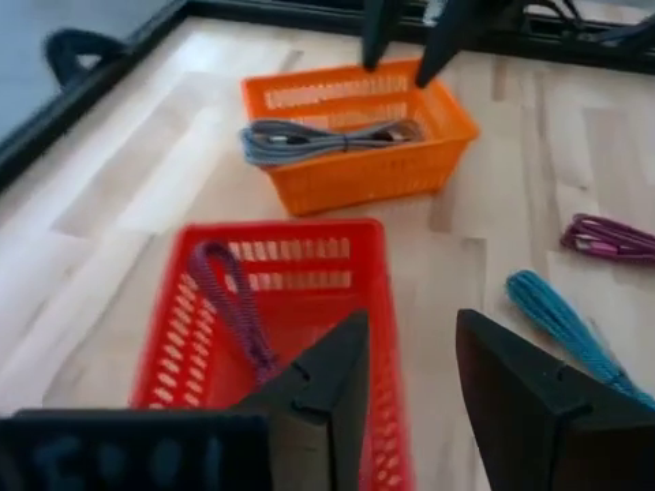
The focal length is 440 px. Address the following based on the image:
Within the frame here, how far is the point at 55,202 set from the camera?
0.35 m

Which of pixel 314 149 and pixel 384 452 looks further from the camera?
pixel 314 149

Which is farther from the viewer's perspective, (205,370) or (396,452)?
(205,370)

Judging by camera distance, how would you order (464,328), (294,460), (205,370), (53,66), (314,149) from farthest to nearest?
(53,66) > (314,149) > (205,370) > (464,328) > (294,460)

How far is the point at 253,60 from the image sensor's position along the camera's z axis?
473mm

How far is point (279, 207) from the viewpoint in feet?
1.10

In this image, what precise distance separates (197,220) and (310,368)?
27.5 cm

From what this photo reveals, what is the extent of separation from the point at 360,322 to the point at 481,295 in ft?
0.67

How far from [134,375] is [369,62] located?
0.691 feet

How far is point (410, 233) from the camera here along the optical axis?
31.4 centimetres

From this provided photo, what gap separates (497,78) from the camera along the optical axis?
1.455 ft

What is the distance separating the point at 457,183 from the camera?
1.134ft

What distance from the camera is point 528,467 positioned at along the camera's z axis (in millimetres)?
64

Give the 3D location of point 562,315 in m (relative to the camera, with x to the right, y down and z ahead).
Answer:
(0.140, 0.042, 0.249)

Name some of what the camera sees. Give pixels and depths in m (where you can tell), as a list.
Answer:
- red basket (330, 292): 0.278 m
- grey braided cable (322, 135)
- orange basket (404, 169): 0.309 m

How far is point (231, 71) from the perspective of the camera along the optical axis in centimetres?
45.9

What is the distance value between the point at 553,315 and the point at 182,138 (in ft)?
1.06

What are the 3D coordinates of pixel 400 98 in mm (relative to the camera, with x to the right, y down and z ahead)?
(63, -126, 375)
